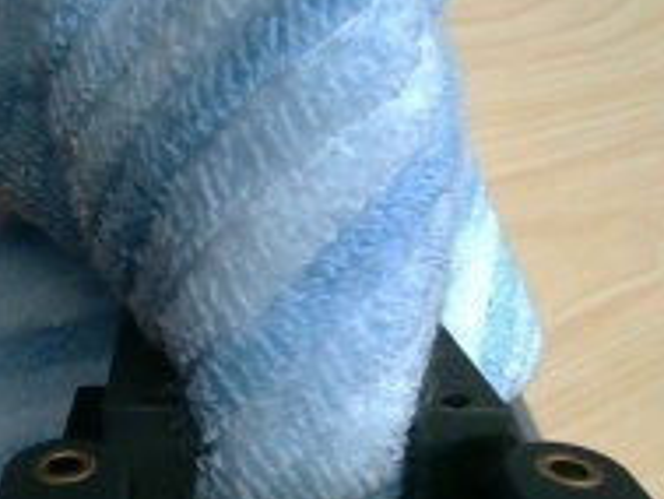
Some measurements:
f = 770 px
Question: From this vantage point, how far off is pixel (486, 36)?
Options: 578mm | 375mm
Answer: 375mm

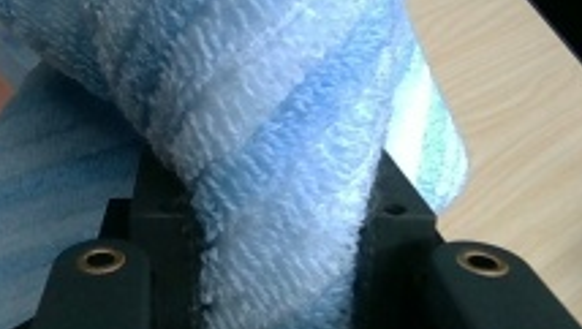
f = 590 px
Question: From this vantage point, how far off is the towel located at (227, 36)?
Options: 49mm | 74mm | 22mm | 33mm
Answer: 74mm

